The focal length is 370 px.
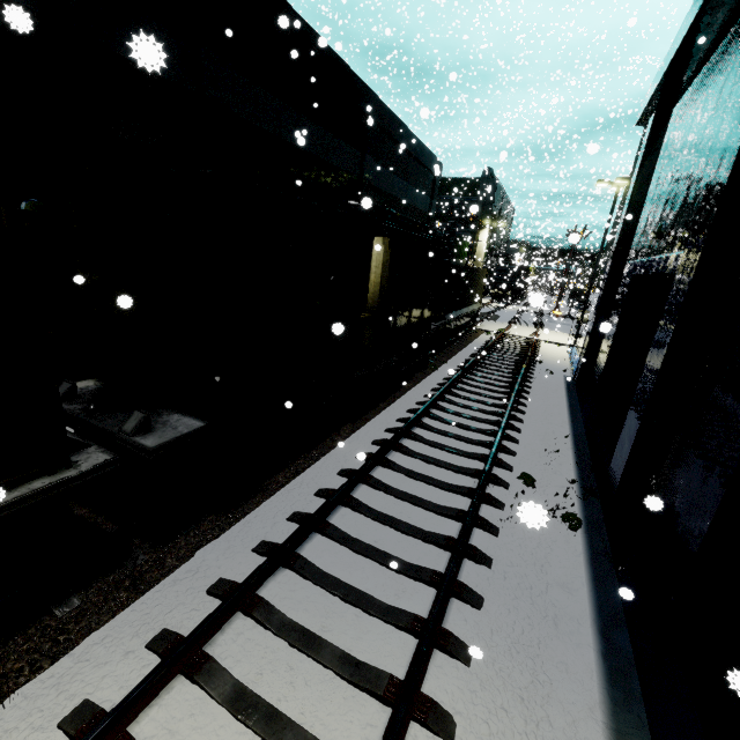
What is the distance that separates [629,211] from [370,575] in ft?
50.6

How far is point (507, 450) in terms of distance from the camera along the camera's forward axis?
871 centimetres

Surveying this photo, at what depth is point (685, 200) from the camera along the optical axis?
8.69 metres

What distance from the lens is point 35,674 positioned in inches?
141

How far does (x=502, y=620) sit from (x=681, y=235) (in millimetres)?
8945

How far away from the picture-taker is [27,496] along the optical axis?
364 cm

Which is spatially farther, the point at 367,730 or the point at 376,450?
the point at 376,450

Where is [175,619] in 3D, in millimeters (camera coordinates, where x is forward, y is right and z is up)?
(4141, -2180, -2788)

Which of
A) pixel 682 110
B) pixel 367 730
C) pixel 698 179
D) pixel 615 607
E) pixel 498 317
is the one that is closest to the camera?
pixel 367 730

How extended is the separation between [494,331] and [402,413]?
15766 mm

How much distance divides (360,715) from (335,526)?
7.87 feet

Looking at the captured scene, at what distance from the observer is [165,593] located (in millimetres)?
4477

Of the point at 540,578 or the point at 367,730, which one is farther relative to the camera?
the point at 540,578

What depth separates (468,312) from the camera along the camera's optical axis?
75.5ft

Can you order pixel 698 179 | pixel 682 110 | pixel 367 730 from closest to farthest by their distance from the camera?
pixel 367 730 < pixel 698 179 < pixel 682 110

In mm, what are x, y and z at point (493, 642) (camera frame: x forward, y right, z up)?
(4289, 1427, -3156)

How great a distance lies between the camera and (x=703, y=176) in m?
7.84

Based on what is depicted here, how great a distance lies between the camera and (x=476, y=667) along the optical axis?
3986 millimetres

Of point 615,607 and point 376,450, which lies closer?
point 615,607

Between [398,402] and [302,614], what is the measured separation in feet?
24.6

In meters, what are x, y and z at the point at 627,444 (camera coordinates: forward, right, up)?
(6.68, 4.65, -1.35)

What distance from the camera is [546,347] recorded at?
75.6ft

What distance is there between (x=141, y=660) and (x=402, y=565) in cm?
310
